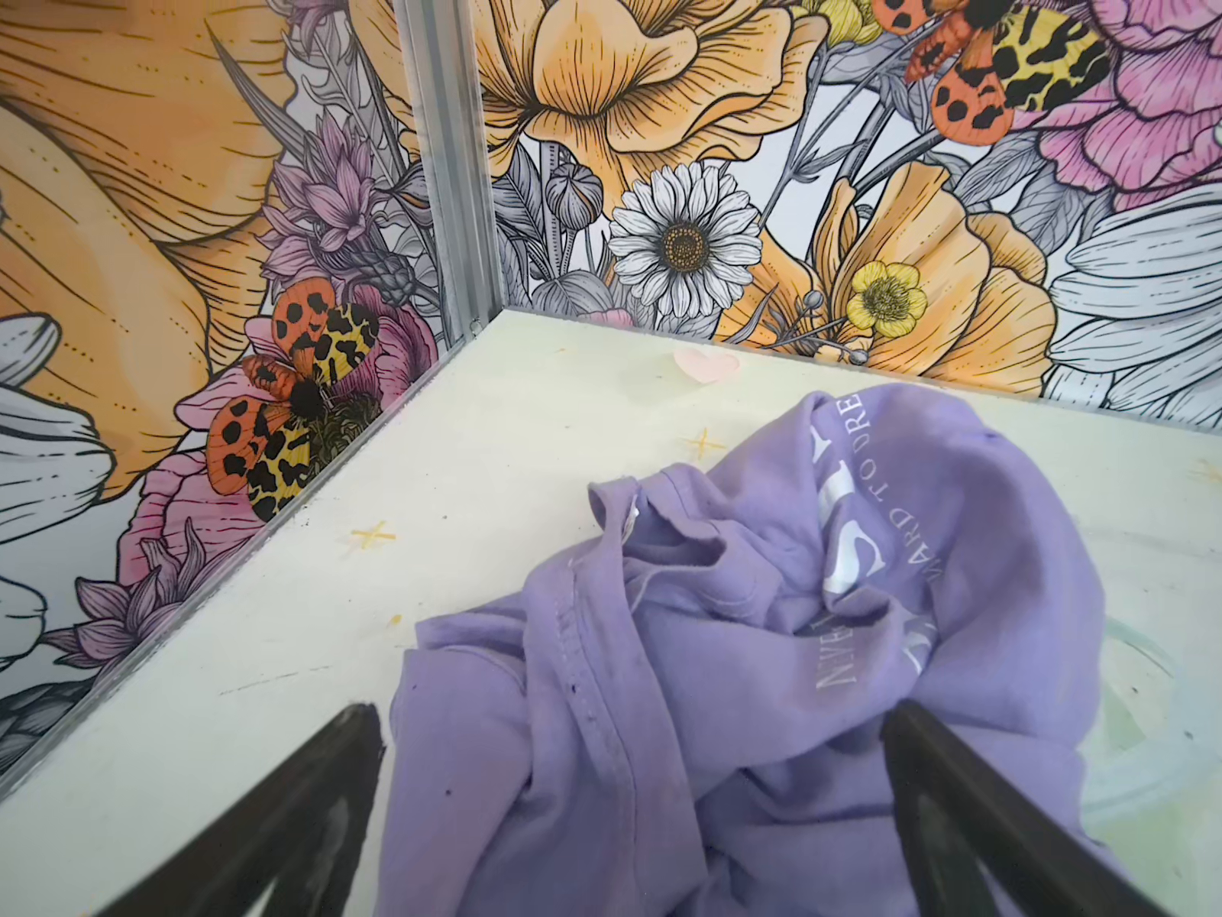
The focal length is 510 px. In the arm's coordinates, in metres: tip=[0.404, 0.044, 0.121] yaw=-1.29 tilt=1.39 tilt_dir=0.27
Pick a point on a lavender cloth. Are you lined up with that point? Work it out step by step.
Lavender cloth: pixel (639, 717)
Spot straight below the gripper: (622, 838)
Error right in the picture ~ 0.003 m
Error up in the picture ~ 0.022 m
Picture right, in the arm's axes = (cos(yaw), sin(yaw)) = (cos(-1.29), sin(-1.29)) = (0.277, -0.961)
Picture up, in the arm's axes = (-sin(yaw), cos(yaw)) = (0.961, 0.277)
Move = error right * picture right + error up * picture up = 0.003 * (0.277, -0.961) + 0.022 * (0.961, 0.277) = (0.022, 0.003) m
Goal = tip + move = (0.404, 0.044) + (0.022, 0.003) = (0.426, 0.047) m
Length of the move = sqrt(0.022**2 + 0.003**2) = 0.022 m
Lined up (within 0.02 m)? 0.022 >= 0.02, so no
